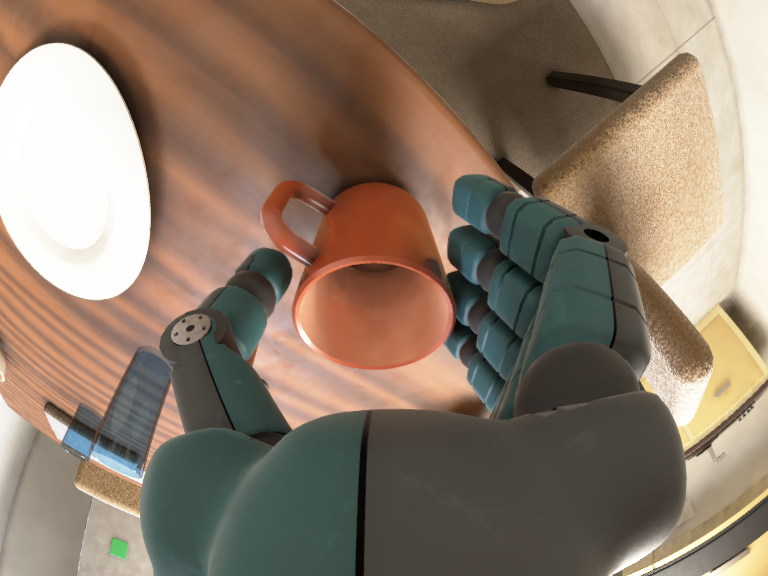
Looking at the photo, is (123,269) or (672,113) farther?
(672,113)

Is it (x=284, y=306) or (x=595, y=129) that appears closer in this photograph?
(x=284, y=306)

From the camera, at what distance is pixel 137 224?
194 mm

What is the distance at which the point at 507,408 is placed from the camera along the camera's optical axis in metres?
0.075

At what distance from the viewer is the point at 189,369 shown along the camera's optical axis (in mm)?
91

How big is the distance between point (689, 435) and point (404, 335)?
9.324 feet

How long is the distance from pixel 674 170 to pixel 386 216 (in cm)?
75.6

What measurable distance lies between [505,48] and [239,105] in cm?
92.4

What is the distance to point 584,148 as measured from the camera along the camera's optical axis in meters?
0.458

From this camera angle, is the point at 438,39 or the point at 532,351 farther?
the point at 438,39

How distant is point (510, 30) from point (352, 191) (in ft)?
3.070

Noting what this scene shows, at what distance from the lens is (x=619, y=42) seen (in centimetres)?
63.4

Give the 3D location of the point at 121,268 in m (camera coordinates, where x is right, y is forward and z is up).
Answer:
(-0.241, 0.216, 0.018)

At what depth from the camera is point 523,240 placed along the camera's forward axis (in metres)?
0.107

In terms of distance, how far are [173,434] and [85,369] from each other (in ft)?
0.693

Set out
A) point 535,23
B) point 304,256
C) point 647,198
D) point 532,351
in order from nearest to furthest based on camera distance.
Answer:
point 532,351
point 304,256
point 647,198
point 535,23

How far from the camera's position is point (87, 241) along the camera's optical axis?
0.673 feet

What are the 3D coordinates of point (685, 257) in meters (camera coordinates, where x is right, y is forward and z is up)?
(0.893, 0.617, 0.090)

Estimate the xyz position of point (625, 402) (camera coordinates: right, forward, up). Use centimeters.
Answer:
(3.5, 3.4, -1.7)

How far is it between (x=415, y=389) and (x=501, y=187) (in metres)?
0.306

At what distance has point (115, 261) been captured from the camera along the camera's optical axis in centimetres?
21.2

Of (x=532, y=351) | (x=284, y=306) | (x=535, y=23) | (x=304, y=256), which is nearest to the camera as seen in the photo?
(x=532, y=351)

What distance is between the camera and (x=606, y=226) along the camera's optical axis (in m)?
0.546
